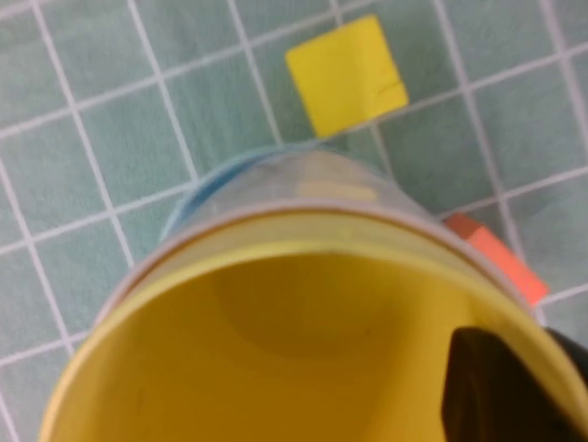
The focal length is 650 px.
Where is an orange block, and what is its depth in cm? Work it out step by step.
Position in the image: (528, 284)
Edges: (453, 214), (542, 297)
Apparent size = √((542 − 453)² + (297 − 214)²) = 122 px
Real size ≈ 5.0 cm
Depth = focal length × real size ÷ apparent size = 650 × 5.0 ÷ 122 = 26.6 cm
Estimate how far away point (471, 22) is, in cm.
28.3
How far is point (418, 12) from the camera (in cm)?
28.3
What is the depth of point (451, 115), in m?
0.288
